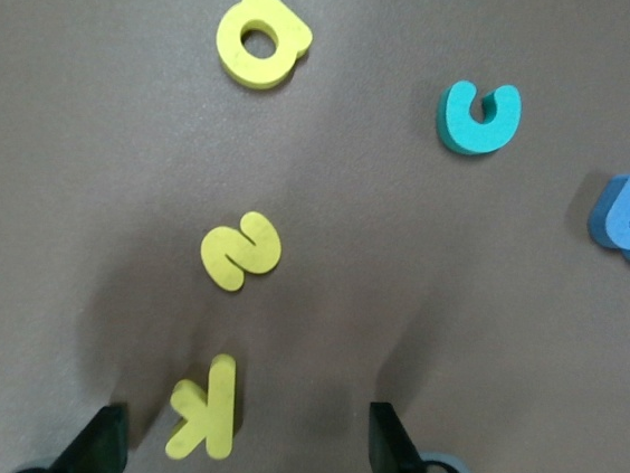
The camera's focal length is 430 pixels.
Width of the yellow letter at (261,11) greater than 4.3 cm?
No.

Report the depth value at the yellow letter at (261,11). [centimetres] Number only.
13

